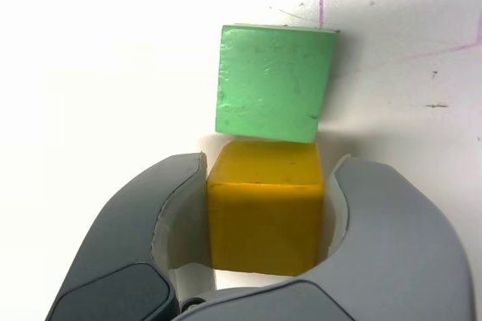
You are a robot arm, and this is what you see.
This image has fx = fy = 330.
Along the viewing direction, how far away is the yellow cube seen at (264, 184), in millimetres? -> Somewhere near 110 millimetres.
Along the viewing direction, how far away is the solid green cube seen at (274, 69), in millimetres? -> Somewhere near 125 millimetres.
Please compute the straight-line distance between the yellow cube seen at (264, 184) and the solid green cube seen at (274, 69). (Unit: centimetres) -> 4.7 centimetres
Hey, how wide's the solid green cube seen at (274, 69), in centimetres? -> My estimate is 4.0 centimetres.
